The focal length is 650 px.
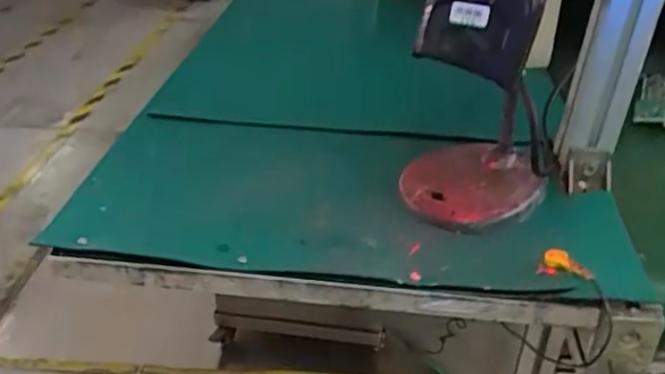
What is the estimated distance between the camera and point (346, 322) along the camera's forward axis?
1.317 meters

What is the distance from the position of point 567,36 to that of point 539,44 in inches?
1.82

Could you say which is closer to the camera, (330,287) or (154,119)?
(330,287)

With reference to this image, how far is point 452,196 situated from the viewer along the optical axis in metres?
0.536

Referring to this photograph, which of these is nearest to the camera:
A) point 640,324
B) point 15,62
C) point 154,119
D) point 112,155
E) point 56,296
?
point 640,324

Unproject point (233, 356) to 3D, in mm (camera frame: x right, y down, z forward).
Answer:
(-226, 386, 1470)

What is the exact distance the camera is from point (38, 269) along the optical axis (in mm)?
1612

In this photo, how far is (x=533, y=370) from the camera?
700mm

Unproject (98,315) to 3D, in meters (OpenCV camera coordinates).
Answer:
(-0.594, 0.327, 1.637)

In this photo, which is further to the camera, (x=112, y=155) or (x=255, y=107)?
(x=255, y=107)

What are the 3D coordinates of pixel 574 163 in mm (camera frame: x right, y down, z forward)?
(215, -21, 572)

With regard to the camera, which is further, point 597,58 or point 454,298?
point 597,58

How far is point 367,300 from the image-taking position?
46.5 cm

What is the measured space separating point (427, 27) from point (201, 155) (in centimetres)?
28.5

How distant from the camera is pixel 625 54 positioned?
52.7 cm

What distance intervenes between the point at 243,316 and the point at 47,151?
1152 mm

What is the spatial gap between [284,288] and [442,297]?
0.372ft

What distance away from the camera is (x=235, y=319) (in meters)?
1.389

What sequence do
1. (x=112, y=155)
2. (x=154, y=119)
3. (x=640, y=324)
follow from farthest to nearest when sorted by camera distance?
(x=154, y=119)
(x=112, y=155)
(x=640, y=324)

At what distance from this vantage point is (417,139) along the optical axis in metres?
0.639

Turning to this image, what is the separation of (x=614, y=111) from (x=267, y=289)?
329 millimetres

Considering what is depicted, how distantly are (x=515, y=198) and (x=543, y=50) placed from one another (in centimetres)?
34.3

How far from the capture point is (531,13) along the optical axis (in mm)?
415
